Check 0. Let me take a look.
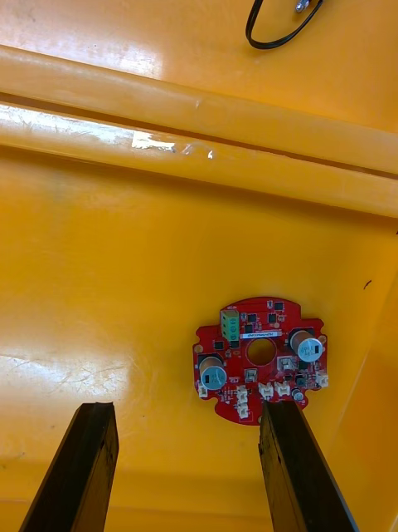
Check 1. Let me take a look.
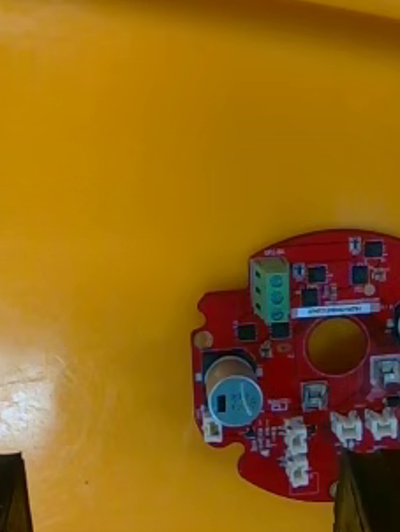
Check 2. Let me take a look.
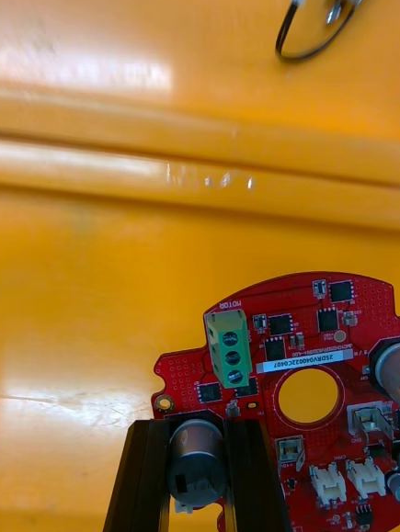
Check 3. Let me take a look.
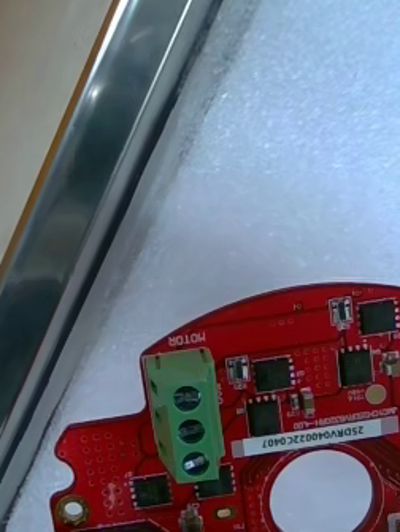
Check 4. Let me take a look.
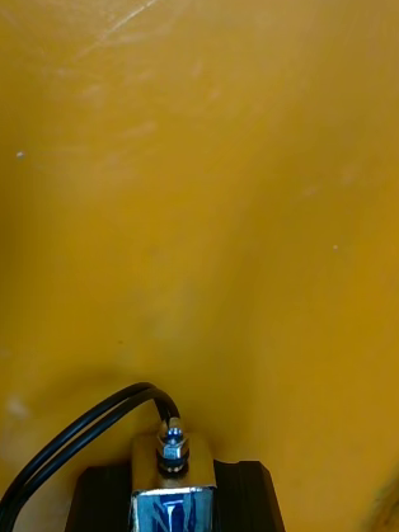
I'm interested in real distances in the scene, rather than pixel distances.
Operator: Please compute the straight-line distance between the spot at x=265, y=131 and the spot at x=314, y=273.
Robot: Around 3.0 centimetres.
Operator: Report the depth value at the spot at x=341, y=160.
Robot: It's roughly 8.5 centimetres from the lens.
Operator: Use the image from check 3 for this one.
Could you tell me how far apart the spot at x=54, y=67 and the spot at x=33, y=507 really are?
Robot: Roughly 10.5 centimetres.
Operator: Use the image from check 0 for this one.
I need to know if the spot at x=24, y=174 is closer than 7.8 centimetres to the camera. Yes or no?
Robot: no
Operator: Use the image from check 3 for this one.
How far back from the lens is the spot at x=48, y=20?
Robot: Roughly 13.2 centimetres from the viewpoint.
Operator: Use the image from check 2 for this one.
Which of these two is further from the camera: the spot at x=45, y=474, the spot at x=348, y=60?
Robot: The spot at x=45, y=474 lies farther out.
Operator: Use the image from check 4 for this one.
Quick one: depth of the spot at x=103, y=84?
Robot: The camera is 6.5 centimetres from the spot at x=103, y=84.
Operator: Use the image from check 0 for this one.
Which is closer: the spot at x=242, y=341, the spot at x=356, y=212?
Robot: The spot at x=356, y=212 is nearer.
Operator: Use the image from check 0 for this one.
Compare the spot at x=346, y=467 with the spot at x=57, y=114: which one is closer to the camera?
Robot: The spot at x=57, y=114, I think.
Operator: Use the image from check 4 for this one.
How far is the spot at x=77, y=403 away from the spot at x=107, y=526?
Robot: About 2.1 centimetres, straight-line.
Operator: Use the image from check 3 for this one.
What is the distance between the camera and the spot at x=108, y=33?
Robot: Around 10.7 centimetres.
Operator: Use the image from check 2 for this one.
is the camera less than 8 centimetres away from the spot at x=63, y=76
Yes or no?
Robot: no
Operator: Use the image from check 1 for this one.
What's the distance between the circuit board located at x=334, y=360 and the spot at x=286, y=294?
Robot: 3.7 centimetres or so.
